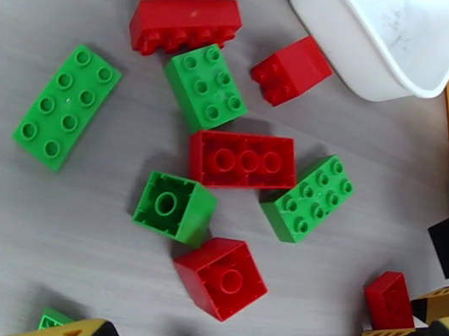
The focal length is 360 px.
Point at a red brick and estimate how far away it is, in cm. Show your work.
Location: (244, 159)
Edges: (189, 158), (295, 161)
Size in pixels = √((295 − 189)² + (161 − 158)²) = 106 px
Physical size ≈ 6.7 cm
Distance from the camera = focal length × physical size / size in pixels = 360 × 6.7 / 106 = 22.8 cm
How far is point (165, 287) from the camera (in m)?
0.199
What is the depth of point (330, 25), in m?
0.243
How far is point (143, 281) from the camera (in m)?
0.193
